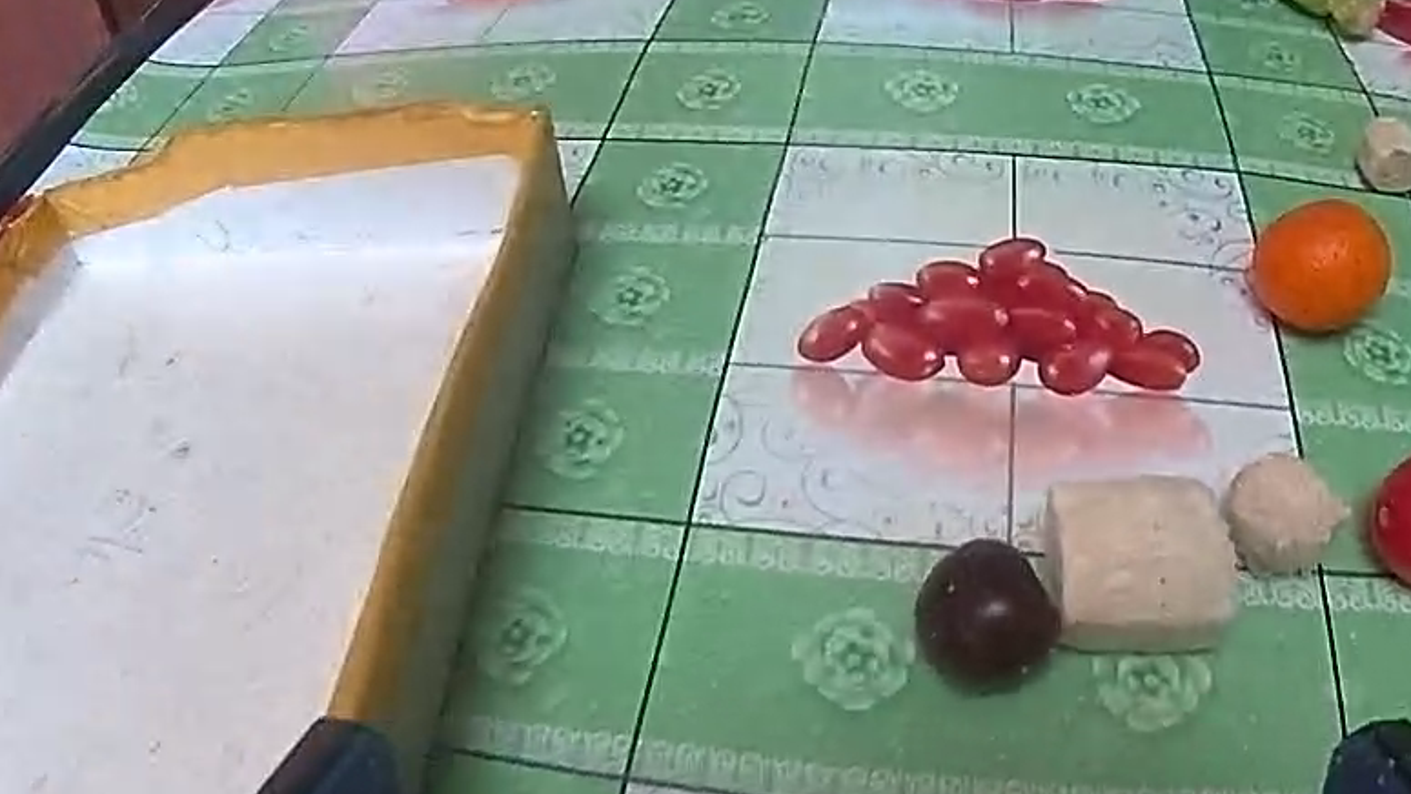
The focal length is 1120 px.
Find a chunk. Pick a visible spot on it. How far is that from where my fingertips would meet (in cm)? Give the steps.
Where the fingertips would meet: pixel (854, 696), depth ≈ 13.1 cm
Chunk: pixel (1142, 559), depth ≈ 19.4 cm
Ahead = object depth - fingertip depth = 19.4 - 13.1 = 6.3 cm
Right of the fingertips ≈ 5.1 cm
Down from the fingertips ≈ -0.7 cm
Straight-line distance = √(ahead² + right² + down²) = √(6.3² + 5.1² + (-0.7)²) = 8.1 cm
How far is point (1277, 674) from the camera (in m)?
0.207
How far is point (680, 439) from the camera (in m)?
0.251
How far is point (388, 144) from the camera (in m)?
0.276
